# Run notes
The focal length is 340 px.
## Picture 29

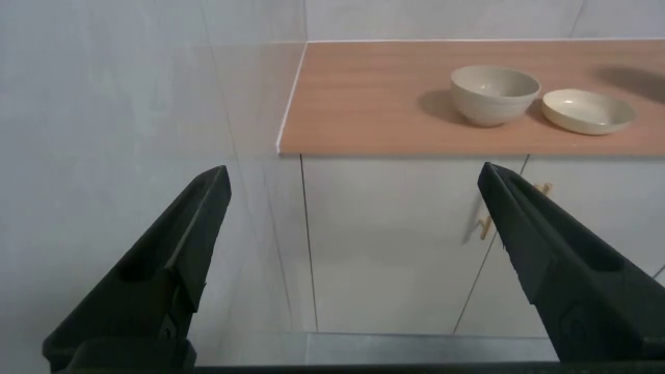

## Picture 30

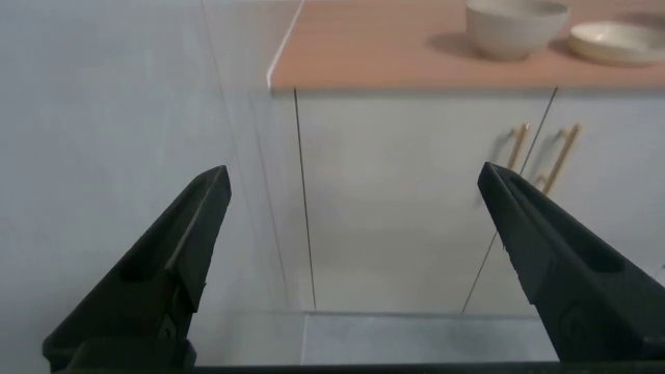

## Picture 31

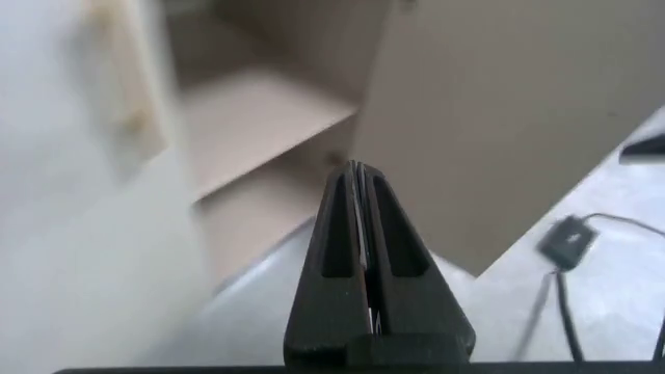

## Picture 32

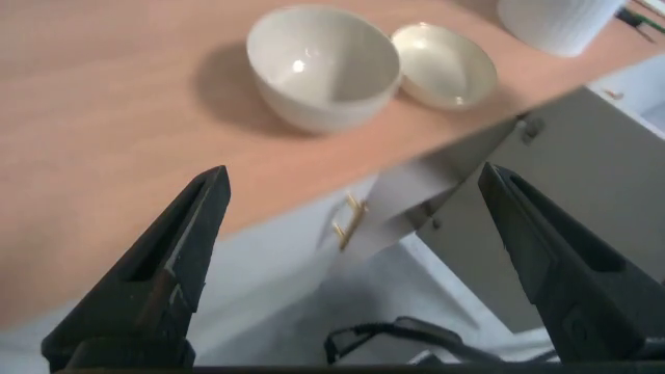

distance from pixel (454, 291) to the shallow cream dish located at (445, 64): 858 mm
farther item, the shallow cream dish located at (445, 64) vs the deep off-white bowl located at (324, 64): The shallow cream dish
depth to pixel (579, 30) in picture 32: 478 mm
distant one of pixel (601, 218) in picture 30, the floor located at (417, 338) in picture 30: The floor located at (417, 338) in picture 30
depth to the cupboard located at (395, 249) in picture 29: 728 mm
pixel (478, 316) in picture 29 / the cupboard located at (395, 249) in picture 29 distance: 375 mm
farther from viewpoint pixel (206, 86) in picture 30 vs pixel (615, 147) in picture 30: Pixel (615, 147) in picture 30
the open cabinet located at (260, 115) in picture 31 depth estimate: 616 mm
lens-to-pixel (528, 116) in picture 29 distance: 616 mm
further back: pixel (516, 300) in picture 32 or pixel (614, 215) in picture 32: Pixel (516, 300) in picture 32
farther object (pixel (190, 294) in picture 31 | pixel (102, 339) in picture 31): Pixel (190, 294) in picture 31
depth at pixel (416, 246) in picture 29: 724 mm
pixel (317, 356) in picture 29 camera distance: 1009 mm
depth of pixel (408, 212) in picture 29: 653 mm
